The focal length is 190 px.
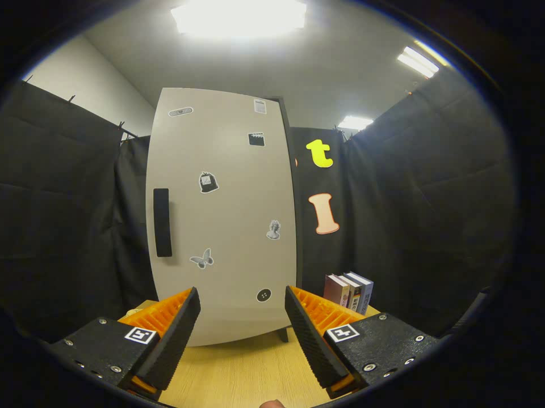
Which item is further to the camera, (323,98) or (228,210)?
(323,98)

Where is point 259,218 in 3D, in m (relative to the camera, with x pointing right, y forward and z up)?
(-0.024, 0.354, -0.032)

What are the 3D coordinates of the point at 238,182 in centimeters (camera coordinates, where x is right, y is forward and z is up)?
(-6.4, 34.4, 4.6)

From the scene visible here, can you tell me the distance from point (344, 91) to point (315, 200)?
1.92m

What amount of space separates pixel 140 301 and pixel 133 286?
12.1 cm

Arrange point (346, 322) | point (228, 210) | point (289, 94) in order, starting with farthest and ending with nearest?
point (289, 94) > point (228, 210) > point (346, 322)

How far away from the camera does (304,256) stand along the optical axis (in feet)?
3.43

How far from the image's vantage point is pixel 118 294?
687 millimetres

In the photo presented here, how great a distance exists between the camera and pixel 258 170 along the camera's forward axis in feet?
1.21

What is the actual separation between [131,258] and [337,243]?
1.25m

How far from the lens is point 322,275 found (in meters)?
1.01

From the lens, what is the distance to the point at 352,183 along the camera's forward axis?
45.04 inches

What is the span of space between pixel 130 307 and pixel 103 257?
0.41 meters

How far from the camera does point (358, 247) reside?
100.8 centimetres

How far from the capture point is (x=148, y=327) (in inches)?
2.54

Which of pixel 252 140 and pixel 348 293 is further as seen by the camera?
pixel 348 293

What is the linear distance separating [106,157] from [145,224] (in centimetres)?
65.8

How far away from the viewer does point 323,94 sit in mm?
1961

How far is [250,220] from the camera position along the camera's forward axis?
1.131 feet

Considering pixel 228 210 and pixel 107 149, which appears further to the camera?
pixel 107 149

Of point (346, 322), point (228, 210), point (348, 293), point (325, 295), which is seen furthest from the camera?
point (325, 295)

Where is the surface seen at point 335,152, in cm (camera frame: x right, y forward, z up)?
(45.9, 124.1, 42.0)

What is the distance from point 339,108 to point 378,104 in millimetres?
638
